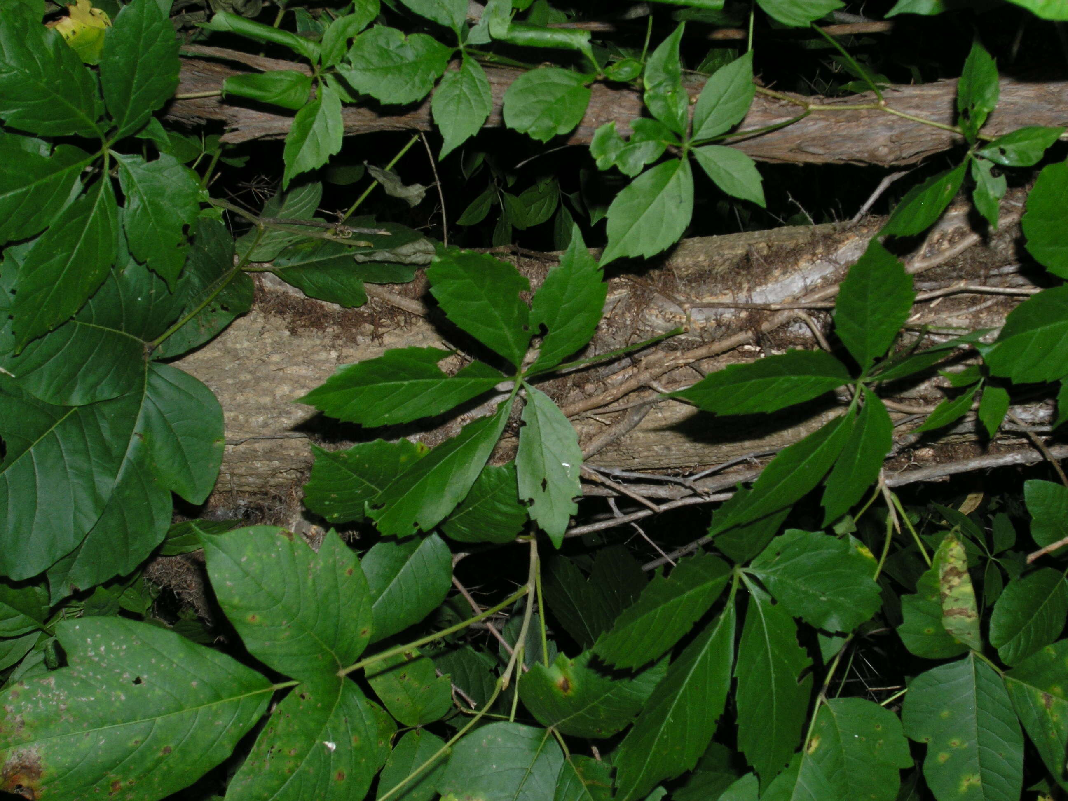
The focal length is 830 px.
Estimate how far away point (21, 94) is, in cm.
38.5
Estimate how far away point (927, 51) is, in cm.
58.6
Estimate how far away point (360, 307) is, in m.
0.483
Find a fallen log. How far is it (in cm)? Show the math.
Location: (619, 391)
Edge pixels: (177, 365), (1029, 289)
Size in the image = √((1029 - 177)² + (365 - 289)²) = 855 px
Actual size ≈ 48.0 cm
Distance = focal length · actual size / size in the image = 830 · 48.0 / 855 = 46.6 cm
